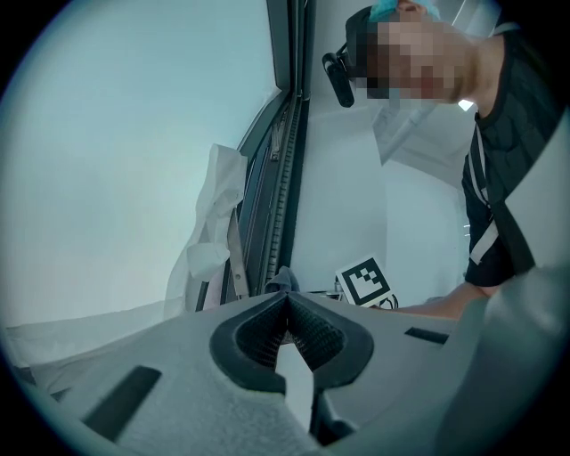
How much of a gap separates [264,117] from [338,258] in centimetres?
44.4

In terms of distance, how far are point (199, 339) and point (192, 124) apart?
0.901 feet

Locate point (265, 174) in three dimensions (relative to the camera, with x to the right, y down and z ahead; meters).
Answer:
(-0.051, -0.136, 0.327)

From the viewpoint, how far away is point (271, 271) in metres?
0.275

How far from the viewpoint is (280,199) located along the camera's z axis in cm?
29.4

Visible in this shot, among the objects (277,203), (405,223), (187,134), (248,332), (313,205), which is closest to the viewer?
(248,332)

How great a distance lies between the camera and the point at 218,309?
0.243 ft

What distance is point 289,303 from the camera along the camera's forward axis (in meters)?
0.096

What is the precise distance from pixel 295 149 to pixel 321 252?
26.9 cm

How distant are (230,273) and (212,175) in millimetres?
222

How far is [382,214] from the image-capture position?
317 millimetres

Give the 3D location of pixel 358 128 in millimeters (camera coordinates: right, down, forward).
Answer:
(262, -357, 386)

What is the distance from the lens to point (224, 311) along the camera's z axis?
7.2cm

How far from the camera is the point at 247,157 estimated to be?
0.297 meters

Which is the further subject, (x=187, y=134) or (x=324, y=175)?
(x=324, y=175)

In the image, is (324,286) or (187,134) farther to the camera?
(324,286)

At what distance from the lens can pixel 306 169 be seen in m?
0.363
